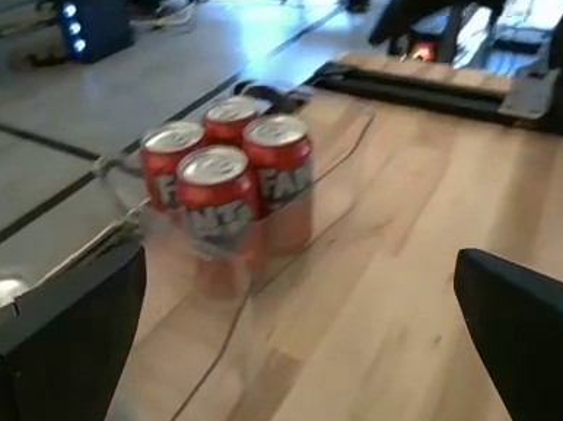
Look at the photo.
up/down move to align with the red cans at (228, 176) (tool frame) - 2.4 inches down
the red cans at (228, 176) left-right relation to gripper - left
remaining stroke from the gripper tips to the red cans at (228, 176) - 10.0 inches
